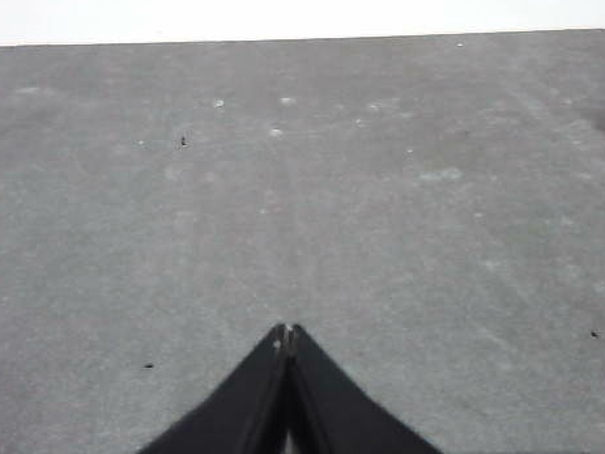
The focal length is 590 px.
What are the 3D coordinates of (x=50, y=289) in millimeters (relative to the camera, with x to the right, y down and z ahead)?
(-138, 34, 323)

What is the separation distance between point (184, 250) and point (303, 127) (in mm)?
195

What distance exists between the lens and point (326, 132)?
500 mm

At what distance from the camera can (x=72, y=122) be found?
1.684ft

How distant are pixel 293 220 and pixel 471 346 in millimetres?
142

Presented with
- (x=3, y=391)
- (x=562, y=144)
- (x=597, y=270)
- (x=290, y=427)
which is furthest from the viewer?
(x=562, y=144)

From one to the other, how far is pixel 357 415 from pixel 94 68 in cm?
61.9

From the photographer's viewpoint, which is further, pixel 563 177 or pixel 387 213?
pixel 563 177

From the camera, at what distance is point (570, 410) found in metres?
0.261

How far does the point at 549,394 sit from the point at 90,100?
46.4cm

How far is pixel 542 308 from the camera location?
1.039 ft

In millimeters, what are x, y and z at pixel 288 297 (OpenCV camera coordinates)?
(-8, 38, 319)

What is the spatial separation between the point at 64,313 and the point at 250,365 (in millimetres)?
229

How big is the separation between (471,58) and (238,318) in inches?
18.93

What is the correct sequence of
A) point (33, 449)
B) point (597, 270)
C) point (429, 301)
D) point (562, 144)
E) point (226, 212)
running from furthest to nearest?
1. point (562, 144)
2. point (226, 212)
3. point (597, 270)
4. point (429, 301)
5. point (33, 449)

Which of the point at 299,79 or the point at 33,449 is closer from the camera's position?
the point at 33,449

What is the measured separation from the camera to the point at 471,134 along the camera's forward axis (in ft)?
1.635

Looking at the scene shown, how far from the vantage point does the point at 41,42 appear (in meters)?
0.691

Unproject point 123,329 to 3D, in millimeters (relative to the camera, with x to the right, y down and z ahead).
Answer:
(-90, 51, 297)

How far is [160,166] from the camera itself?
17.59 inches

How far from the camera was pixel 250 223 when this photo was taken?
383 mm

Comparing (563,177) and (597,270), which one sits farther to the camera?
(563,177)

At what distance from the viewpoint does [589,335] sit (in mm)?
300
